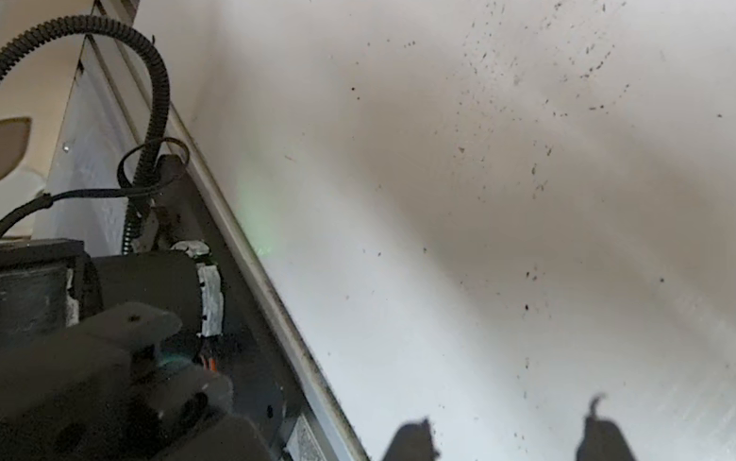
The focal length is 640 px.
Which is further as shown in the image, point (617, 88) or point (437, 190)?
point (437, 190)

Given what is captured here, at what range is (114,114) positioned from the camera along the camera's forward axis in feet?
1.81

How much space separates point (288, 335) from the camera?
0.36 meters

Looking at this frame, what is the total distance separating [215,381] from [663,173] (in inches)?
5.29

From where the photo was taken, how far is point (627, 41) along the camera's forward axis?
0.19 meters

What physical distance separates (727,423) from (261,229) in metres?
0.26

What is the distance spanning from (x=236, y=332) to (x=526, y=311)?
19.7 centimetres

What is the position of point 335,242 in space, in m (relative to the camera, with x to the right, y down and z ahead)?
(-0.012, 0.003, 0.325)

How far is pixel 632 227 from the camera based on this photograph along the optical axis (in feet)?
0.64

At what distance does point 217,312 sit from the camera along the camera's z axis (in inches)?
15.64

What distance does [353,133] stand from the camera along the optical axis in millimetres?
312

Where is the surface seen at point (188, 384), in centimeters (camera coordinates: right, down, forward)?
(-3.8, 3.1, 16.6)

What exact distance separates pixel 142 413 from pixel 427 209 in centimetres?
14.1

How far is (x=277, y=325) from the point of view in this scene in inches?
14.42

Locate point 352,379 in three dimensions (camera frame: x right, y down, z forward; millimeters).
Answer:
(-3, 61, 319)

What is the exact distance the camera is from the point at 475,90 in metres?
0.25

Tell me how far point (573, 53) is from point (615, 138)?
3.3 centimetres

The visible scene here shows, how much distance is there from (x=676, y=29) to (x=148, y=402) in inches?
6.56

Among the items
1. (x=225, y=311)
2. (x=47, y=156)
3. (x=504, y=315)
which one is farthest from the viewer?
(x=47, y=156)

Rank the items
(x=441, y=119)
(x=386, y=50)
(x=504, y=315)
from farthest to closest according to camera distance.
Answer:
(x=386, y=50) → (x=441, y=119) → (x=504, y=315)

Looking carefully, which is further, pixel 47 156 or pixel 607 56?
pixel 47 156

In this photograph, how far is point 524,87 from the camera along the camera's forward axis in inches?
8.91

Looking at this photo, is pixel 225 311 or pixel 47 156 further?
pixel 47 156
